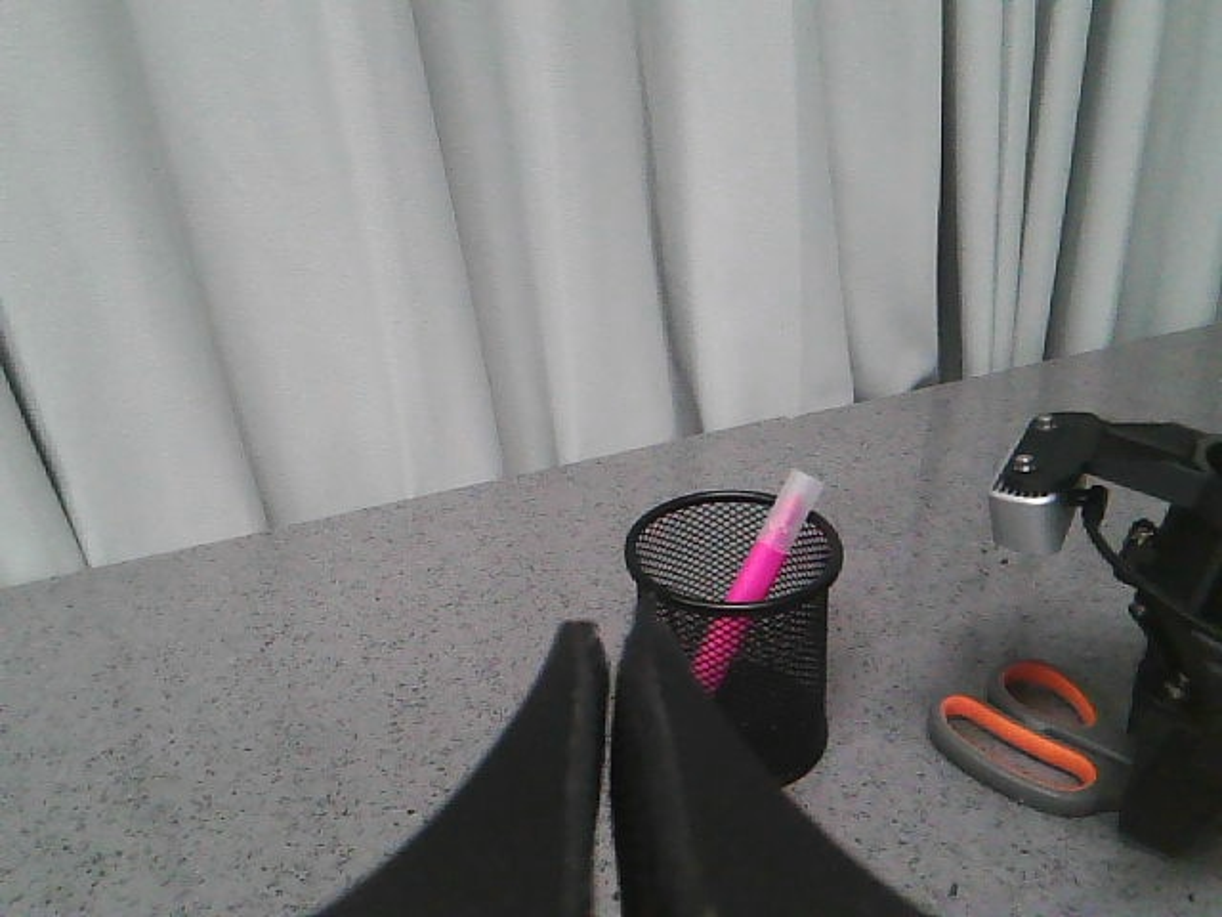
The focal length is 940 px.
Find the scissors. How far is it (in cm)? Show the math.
Location: (1037, 744)
Edges: (985, 695), (1102, 811)
Size in pixels = √((1102 - 985)² + (811 - 695)²) = 165 px
Physical size ≈ 7.0 cm
Depth = focal length × physical size / size in pixels = 940 × 7.0 / 165 = 39.9 cm
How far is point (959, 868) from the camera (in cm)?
35.7
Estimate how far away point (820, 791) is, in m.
0.39
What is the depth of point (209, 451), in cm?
58.4
